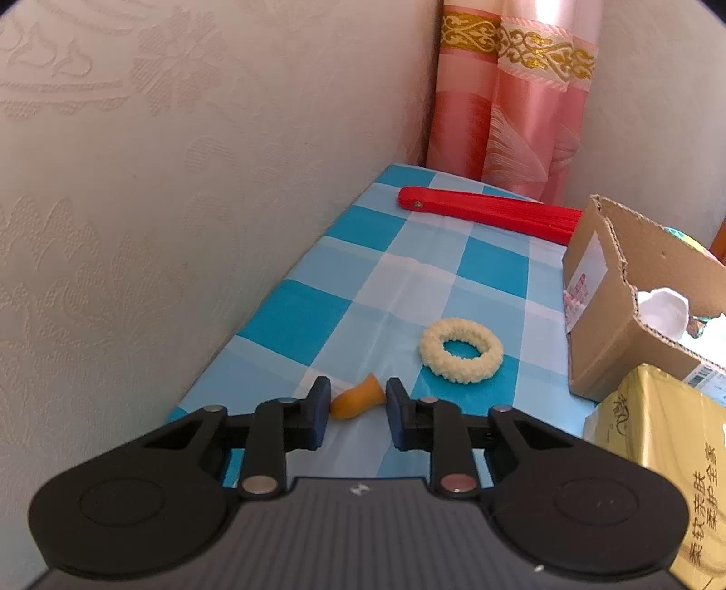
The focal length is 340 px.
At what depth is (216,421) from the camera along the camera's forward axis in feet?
0.274

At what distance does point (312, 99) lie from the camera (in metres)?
0.186

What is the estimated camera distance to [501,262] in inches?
9.97

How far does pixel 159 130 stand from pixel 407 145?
0.370 meters

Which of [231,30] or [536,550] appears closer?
[536,550]

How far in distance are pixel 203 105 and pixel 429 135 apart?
474 millimetres

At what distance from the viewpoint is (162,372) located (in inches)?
5.70

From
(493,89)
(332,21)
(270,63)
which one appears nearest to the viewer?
(270,63)

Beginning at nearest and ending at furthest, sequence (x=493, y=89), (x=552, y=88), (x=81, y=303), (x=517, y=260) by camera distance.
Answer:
1. (x=81, y=303)
2. (x=517, y=260)
3. (x=552, y=88)
4. (x=493, y=89)

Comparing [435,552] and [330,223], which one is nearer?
[435,552]

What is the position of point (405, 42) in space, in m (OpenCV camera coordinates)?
(0.050, -0.284, 0.283)

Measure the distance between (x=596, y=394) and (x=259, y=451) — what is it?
18.0 cm

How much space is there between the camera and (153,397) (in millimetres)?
142

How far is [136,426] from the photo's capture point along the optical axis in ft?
0.435

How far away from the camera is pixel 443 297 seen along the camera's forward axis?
0.222 meters

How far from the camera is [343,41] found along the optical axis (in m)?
0.185

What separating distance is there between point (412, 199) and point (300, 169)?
0.405 ft

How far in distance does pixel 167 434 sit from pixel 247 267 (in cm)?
12.8

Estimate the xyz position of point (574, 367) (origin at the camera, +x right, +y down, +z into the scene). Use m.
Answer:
(0.130, 0.038, 0.172)

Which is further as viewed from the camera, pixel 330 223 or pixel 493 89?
pixel 493 89

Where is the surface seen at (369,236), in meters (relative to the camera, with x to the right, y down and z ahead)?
(0.008, -0.055, 0.268)

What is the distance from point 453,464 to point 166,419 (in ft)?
0.504

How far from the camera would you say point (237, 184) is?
6.16 inches
